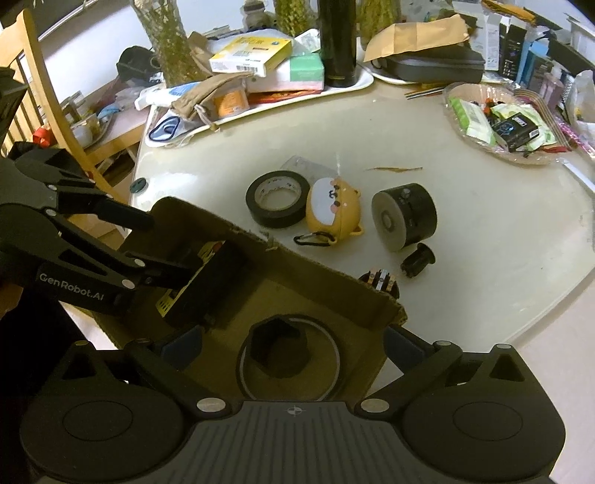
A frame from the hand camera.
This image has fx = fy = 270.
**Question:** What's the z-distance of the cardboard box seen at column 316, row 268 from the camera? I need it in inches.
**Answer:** 8 in

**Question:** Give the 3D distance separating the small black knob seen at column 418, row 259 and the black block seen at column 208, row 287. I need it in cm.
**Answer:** 19 cm

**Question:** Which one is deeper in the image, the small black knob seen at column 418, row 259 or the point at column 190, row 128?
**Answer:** The point at column 190, row 128

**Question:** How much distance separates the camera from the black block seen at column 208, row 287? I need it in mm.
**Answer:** 226 mm

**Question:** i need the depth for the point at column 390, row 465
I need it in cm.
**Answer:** 4 cm

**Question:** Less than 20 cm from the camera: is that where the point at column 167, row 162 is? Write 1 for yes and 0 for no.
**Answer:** 0

